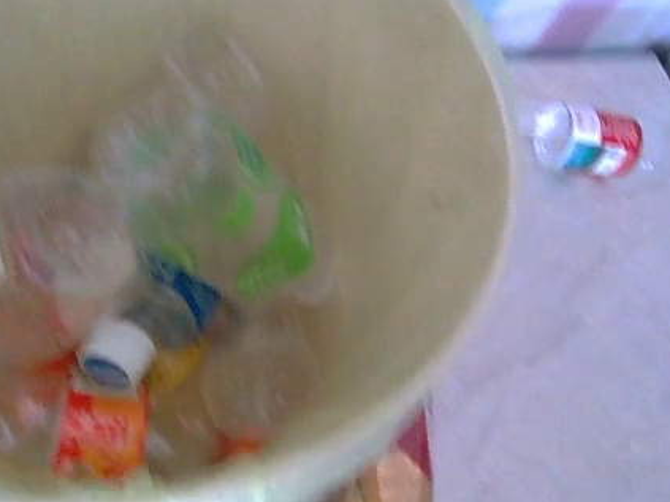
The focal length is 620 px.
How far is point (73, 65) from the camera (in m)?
0.325
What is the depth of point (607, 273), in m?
0.637
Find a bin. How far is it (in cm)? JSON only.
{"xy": [26, 24], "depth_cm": 29.2}
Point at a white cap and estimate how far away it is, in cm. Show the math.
Position in the image: (116, 355)
Opposite edges: (89, 338), (145, 371)
Apparent size = sqrt((145 - 89)^2 + (371 - 338)^2) = 65 px
Real size ≈ 3.0 cm
Distance from the camera = focal length * real size / apparent size = 620 * 3.0 / 65 = 28.6 cm
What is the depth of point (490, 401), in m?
0.529
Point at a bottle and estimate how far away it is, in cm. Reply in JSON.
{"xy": [18, 289], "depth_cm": 24.9}
